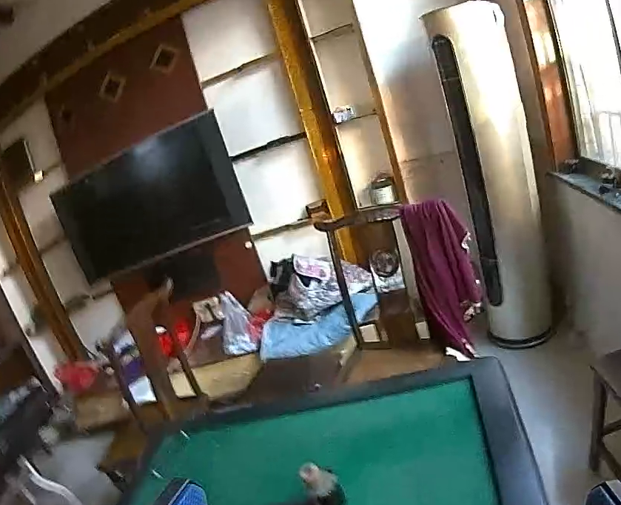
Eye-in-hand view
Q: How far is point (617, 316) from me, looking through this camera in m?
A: 1.45 m.
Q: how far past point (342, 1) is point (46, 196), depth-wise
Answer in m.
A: 0.63 m.
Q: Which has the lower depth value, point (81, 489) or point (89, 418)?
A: Point (81, 489).
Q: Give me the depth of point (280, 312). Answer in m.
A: 2.37 m.
